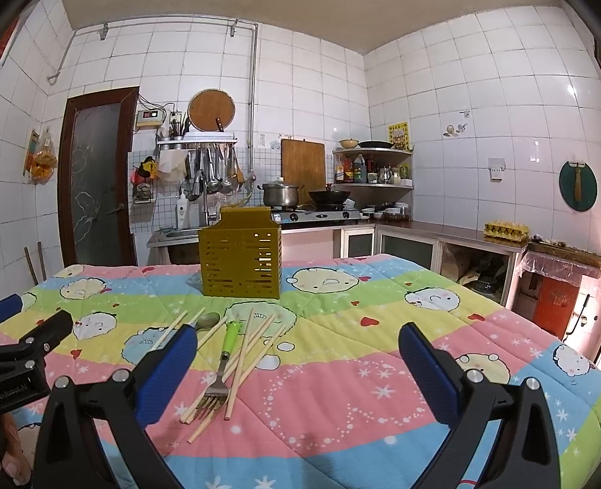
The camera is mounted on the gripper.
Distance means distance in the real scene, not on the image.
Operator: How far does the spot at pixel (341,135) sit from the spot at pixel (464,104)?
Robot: 1.24 meters
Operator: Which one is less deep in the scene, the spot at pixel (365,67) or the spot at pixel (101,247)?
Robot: the spot at pixel (101,247)
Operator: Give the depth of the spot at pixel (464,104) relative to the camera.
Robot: 1.41 meters
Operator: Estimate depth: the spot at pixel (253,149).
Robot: 1.81 meters
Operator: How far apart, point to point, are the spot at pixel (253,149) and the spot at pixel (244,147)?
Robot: 0.08 meters
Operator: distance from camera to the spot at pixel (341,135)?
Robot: 2.21 meters
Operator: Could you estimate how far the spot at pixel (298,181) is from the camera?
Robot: 2.02 meters
